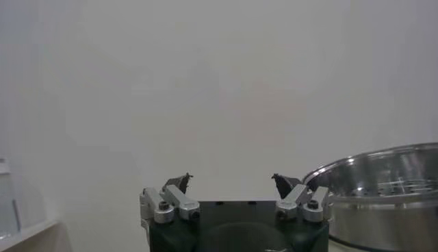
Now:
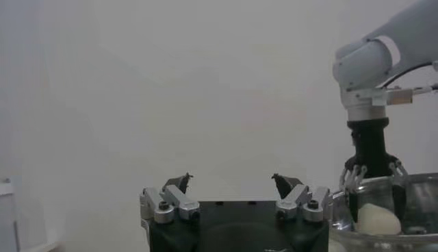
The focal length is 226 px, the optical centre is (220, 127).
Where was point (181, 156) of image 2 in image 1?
[176, 134]
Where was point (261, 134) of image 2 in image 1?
[255, 111]
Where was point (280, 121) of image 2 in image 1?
[275, 98]
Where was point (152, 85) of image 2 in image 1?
[145, 63]
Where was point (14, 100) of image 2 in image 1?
[2, 79]
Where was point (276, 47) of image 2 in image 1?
[271, 22]
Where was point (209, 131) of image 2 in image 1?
[204, 109]
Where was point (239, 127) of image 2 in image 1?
[234, 105]
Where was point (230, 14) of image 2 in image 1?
out of view
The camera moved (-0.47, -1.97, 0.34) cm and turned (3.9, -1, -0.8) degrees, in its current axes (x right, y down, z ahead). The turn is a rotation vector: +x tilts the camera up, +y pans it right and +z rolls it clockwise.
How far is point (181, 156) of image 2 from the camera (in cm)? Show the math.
In image 1: (176, 134)
Lens distortion: small
Without the rotation = (176, 134) rotated by (-3.9, 1, 0.8) degrees = (180, 149)
Disparity in y = 149 - 156 = -7 px, too small to triangulate
Estimated depth: about 64.1 cm
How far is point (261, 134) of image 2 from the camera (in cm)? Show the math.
In image 1: (255, 111)
Lens distortion: small
Without the rotation = (255, 111) rotated by (-3.9, 1, 0.8) degrees = (259, 127)
Disparity in y = 127 - 134 = -7 px, too small to triangulate
Estimated depth: about 64.3 cm
